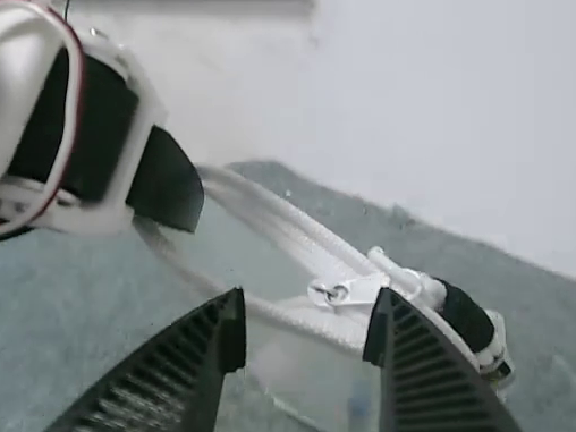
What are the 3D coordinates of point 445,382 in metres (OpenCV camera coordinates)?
(0.028, 0.030, 0.093)

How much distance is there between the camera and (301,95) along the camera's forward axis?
24.07 inches

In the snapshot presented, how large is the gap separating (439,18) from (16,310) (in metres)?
0.437

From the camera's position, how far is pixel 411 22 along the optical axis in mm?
464

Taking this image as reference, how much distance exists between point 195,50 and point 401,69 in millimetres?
381

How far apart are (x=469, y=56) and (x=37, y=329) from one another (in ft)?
1.377

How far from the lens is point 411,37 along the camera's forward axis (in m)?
0.469

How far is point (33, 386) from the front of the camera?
1.168ft

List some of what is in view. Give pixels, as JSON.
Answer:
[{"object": "clear pouch", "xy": [308, 384]}, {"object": "zip slider", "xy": [337, 291]}]

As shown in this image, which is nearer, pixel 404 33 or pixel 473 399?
pixel 473 399

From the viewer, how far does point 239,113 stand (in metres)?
0.731

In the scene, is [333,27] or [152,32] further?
[152,32]

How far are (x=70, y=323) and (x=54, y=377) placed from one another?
56 mm

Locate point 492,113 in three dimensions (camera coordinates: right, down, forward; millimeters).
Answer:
(176, -88, 438)

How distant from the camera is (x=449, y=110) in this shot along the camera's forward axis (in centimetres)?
46.8

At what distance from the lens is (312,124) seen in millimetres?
614

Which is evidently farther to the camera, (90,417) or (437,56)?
(437,56)

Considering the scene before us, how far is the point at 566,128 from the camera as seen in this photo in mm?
398
